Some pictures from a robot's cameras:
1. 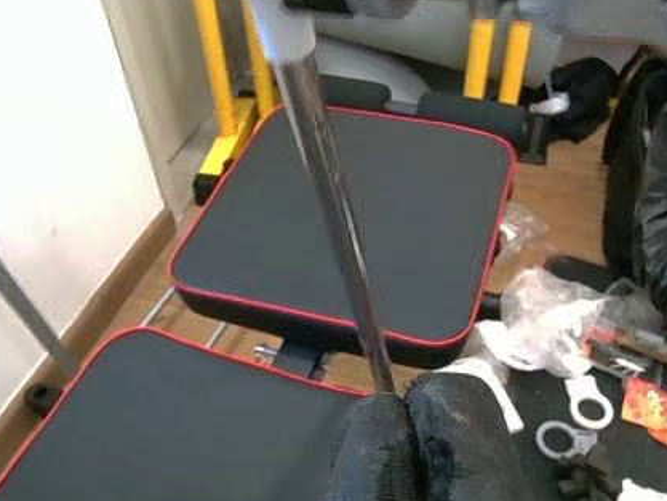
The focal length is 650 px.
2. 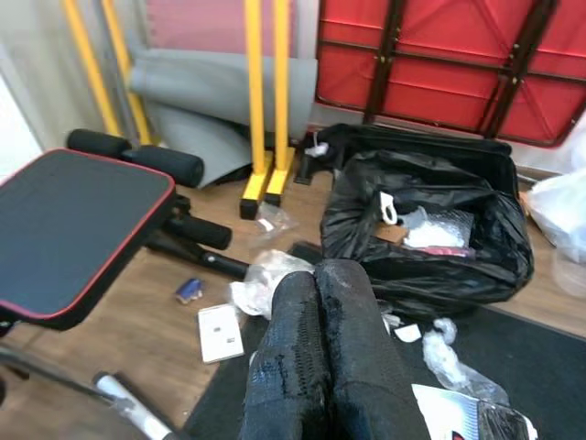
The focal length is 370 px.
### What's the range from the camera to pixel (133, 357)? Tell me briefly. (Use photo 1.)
Looks like 19.0 inches.

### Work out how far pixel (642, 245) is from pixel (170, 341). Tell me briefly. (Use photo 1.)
approx 26.4 inches

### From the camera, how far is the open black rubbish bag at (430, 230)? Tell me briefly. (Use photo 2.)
Roughly 36.5 inches.

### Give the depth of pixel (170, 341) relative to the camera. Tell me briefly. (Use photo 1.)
Maybe 19.3 inches.

